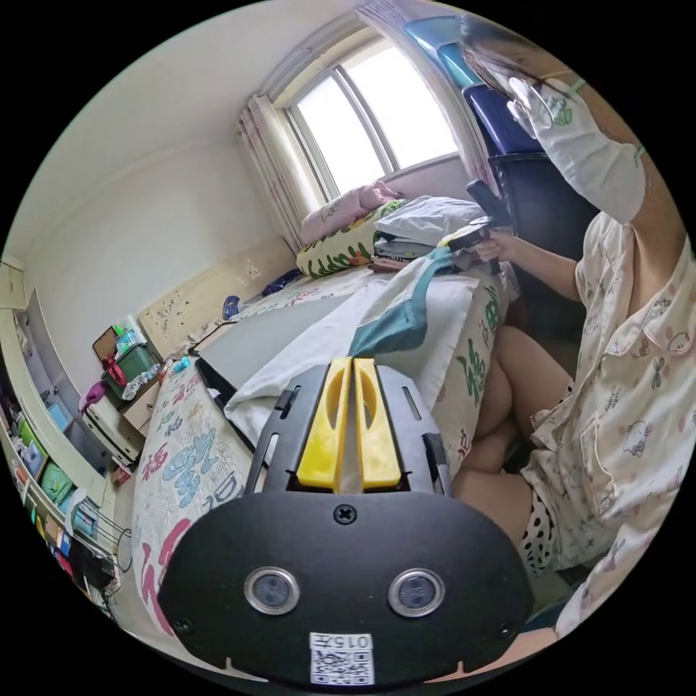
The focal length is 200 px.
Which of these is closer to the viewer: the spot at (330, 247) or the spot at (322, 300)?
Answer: the spot at (322, 300)
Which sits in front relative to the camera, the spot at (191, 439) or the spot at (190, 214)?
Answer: the spot at (191, 439)
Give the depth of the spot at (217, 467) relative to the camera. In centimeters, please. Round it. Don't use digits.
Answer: forty-seven centimetres
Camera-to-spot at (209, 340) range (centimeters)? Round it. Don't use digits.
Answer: two hundred twenty-nine centimetres
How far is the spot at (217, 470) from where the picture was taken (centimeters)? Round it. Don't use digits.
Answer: forty-six centimetres
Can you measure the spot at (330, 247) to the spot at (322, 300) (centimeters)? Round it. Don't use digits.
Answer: one hundred two centimetres
